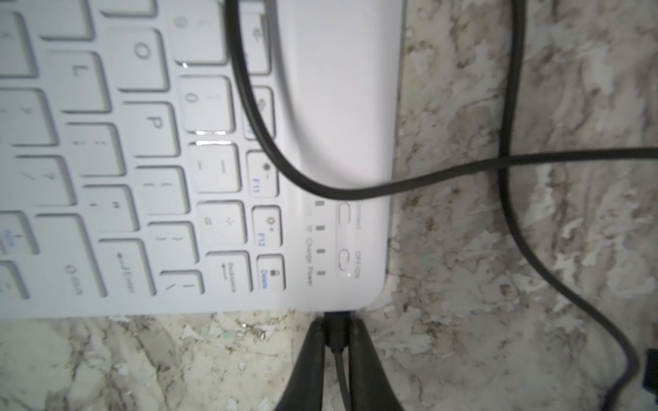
need to line up on the slim white rectangular wireless keyboard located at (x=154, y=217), how much each way -> 2.3 in left and 2.0 in up
